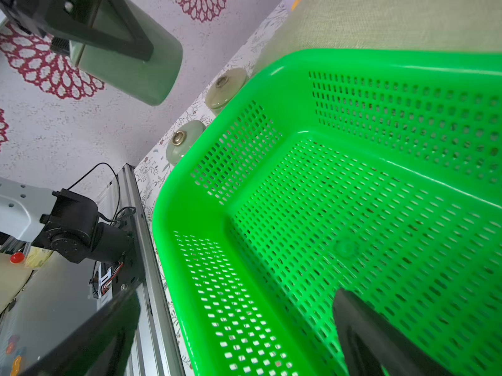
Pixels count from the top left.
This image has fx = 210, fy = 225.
Prompt: How much more forward travel do the fingers need to be level with the basket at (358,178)?
(A) 15 centimeters
(B) 2 centimeters
(C) 3 centimeters
(D) 7 centimeters
Response: A

Prompt: how much left or right till im lined up with the basket
(A) left by 14 centimeters
(B) right by 14 centimeters
Response: B

